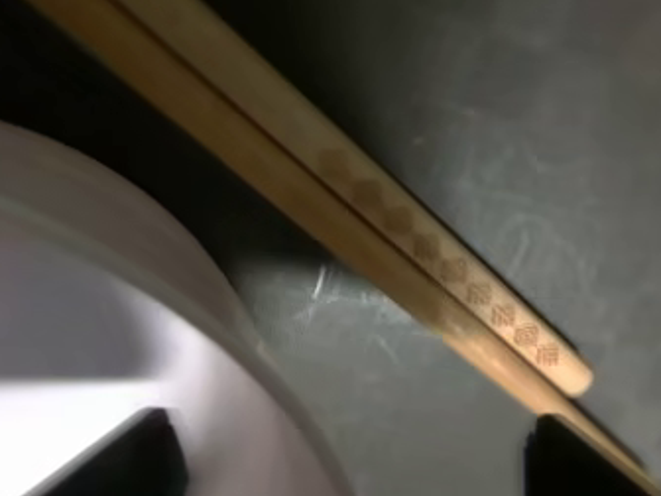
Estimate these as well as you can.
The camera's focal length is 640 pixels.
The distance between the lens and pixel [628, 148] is 10.8cm.
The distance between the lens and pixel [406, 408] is 12.6cm.
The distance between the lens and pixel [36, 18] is 8.3cm.
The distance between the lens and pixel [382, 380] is 12.1cm.
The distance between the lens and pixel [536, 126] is 10.3cm.
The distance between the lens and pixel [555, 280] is 11.8cm.
